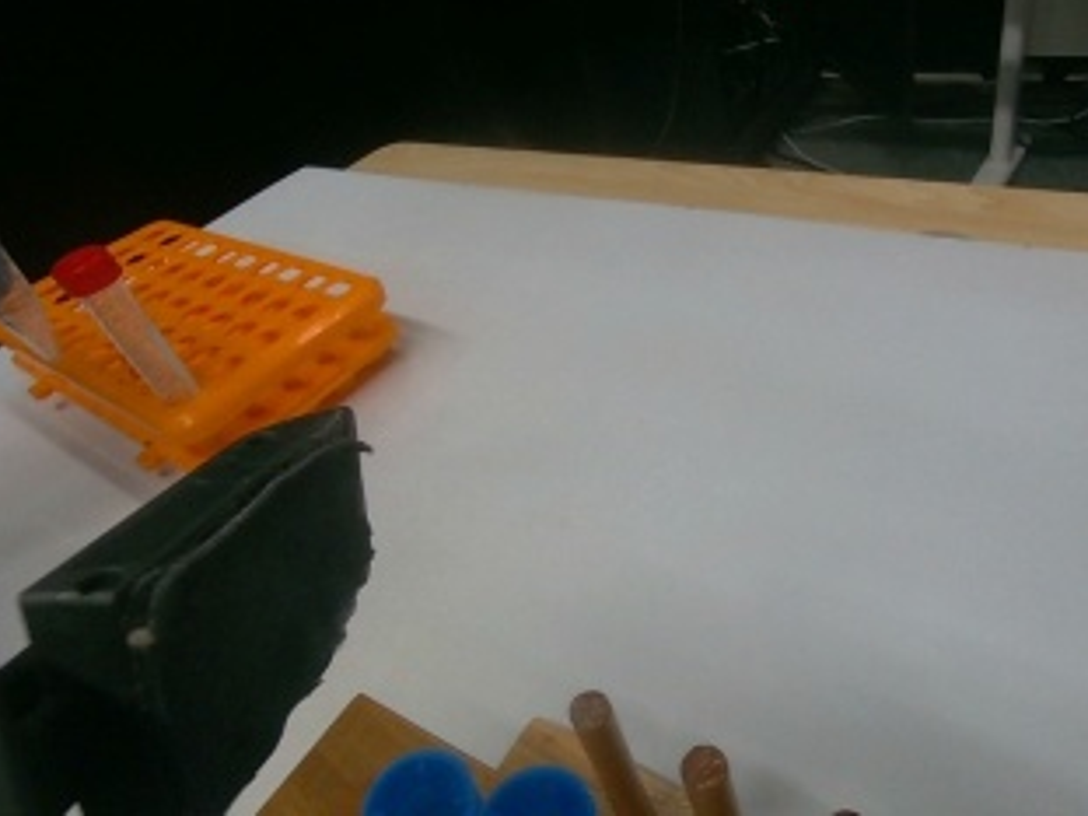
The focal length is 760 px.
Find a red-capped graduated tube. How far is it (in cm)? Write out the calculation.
Position in the image: (89, 271)
Edges: (70, 252), (195, 393)
Apparent size = √((195 - 70)² + (393 - 252)²) = 188 px
Actual size ≈ 7.4 cm
Depth = focal length · actual size / apparent size = 760 · 7.4 / 188 = 29.9 cm
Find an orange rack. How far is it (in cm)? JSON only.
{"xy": [274, 320], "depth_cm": 37.6}
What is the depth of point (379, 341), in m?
0.400
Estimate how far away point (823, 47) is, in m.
2.047
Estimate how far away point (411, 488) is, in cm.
33.6
